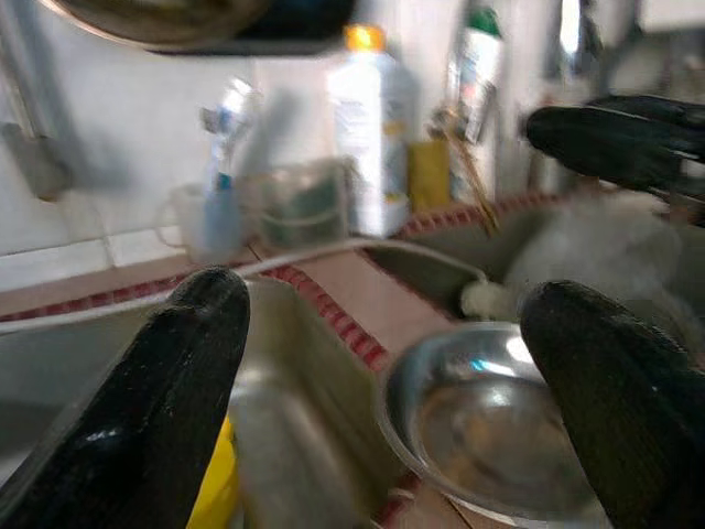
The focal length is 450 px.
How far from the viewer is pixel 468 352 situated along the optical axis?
0.919 ft

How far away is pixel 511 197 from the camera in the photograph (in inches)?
25.77

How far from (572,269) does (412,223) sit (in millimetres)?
215

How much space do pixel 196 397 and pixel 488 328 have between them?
0.788ft

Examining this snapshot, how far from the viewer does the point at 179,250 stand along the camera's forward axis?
51.8 centimetres

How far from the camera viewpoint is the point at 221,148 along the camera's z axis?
43.1cm

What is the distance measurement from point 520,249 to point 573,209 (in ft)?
0.306

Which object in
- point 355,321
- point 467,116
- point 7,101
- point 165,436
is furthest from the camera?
point 467,116

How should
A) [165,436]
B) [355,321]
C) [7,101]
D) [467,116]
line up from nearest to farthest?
[165,436] → [355,321] → [7,101] → [467,116]

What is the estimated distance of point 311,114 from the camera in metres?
0.542

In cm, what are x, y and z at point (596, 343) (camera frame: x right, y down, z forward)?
(4.1, 1.4, 7.6)

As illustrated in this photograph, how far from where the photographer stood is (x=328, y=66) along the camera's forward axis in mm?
532

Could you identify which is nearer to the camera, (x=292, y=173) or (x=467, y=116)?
(x=292, y=173)

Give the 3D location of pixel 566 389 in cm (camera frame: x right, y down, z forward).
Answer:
(4.1, 2.4, 8.5)

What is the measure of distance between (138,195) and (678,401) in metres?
0.519

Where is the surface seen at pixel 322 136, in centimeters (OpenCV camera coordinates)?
(-4.1, -15.9, 55.6)

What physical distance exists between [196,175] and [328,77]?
18.5 centimetres

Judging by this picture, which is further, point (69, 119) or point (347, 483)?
point (69, 119)

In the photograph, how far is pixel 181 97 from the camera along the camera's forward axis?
47.1 centimetres

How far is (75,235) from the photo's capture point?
47.2 cm

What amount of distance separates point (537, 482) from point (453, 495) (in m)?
0.050

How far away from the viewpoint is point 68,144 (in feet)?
1.446

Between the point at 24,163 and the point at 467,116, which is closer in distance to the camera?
the point at 24,163
